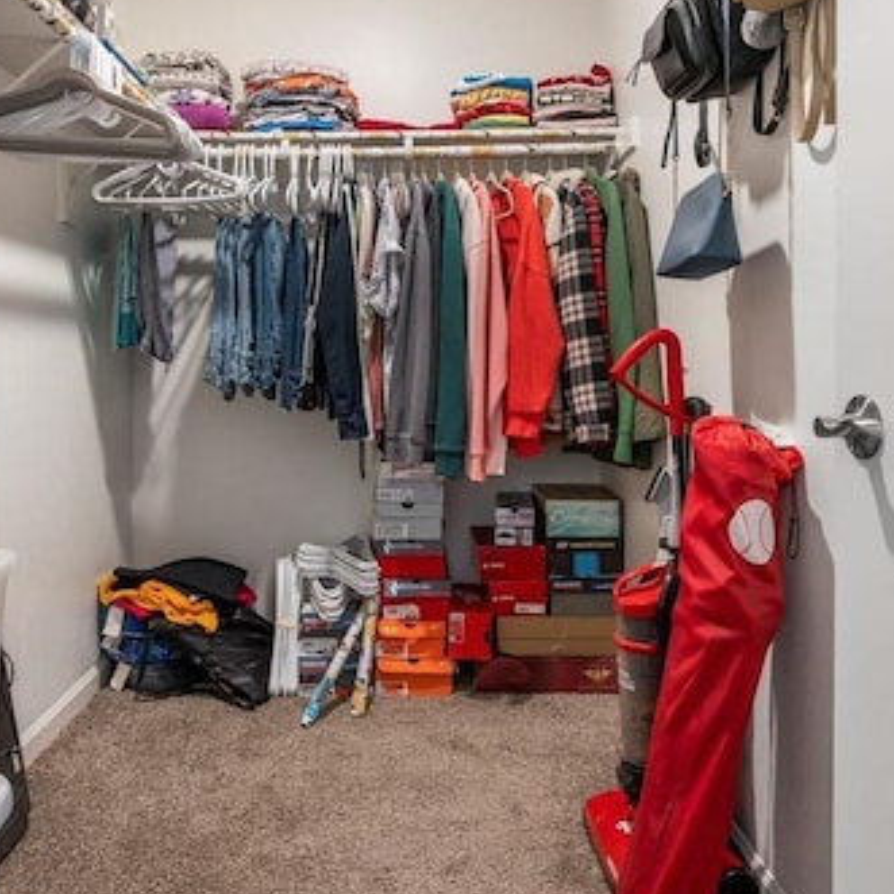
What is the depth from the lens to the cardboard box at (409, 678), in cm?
213.5
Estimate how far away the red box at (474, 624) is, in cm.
217.2
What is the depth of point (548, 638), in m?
2.143
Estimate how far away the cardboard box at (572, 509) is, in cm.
215.4
